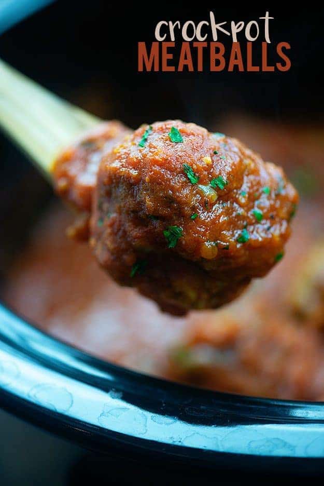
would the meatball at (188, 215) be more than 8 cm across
No
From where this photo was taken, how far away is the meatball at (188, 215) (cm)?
16.5 cm
